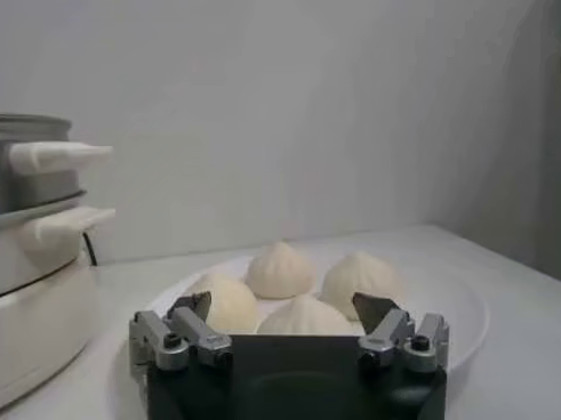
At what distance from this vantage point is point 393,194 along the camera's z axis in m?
0.680

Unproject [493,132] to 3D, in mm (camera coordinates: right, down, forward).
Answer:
(373, -135, 678)

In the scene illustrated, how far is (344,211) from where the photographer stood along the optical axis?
2.214 feet

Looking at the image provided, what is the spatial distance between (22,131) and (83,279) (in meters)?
0.146

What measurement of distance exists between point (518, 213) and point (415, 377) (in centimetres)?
69.9

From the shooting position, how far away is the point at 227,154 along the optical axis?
63.4cm

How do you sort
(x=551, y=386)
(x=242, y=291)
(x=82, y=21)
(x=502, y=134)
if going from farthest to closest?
(x=502, y=134) > (x=82, y=21) > (x=242, y=291) > (x=551, y=386)

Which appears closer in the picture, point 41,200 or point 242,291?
point 41,200

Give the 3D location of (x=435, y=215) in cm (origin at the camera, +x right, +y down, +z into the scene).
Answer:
(28.1, 1.0, 69.7)

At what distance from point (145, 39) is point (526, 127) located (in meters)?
0.662

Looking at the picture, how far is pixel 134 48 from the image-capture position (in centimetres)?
59.1

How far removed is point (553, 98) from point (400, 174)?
0.293 m

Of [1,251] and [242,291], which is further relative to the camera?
[242,291]

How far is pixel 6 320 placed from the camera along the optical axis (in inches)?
10.55

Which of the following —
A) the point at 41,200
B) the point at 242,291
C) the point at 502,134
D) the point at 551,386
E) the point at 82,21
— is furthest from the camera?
the point at 502,134

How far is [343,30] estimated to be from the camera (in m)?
0.611

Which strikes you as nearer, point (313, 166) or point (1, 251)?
point (1, 251)

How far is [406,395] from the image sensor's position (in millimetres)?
129

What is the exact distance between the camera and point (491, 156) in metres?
0.688

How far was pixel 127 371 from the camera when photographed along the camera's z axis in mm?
323

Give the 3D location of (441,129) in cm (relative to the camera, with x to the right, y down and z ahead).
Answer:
(27.8, -13.9, 66.6)

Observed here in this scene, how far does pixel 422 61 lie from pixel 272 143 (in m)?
0.282

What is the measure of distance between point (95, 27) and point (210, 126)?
0.232 metres
